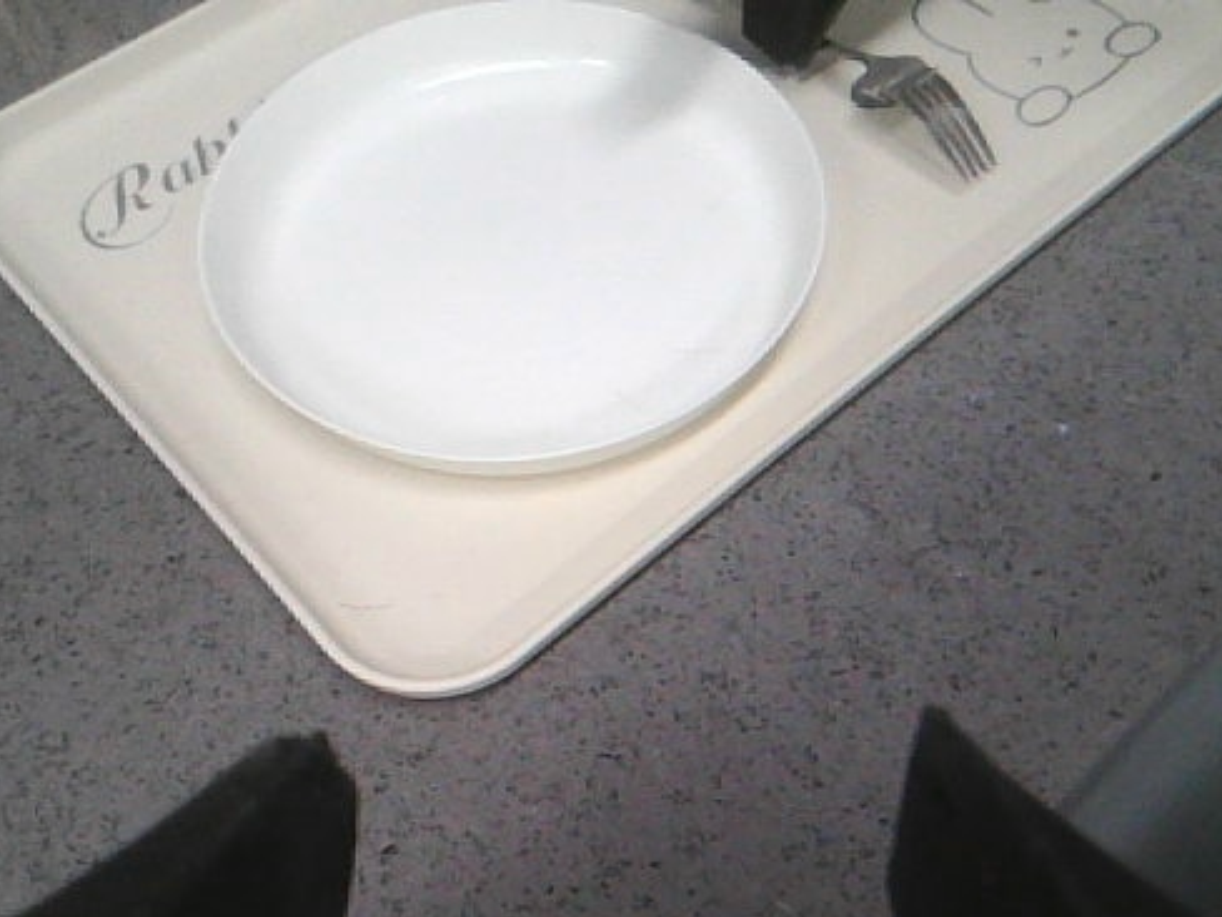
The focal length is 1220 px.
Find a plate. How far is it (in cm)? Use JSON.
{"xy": [512, 231], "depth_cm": 38.0}
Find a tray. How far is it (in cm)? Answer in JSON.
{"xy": [429, 577], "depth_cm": 32.3}
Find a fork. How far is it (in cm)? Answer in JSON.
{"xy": [897, 76], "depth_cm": 41.0}
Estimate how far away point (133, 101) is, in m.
0.420
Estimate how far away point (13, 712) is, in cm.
31.0
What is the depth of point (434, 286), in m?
0.370
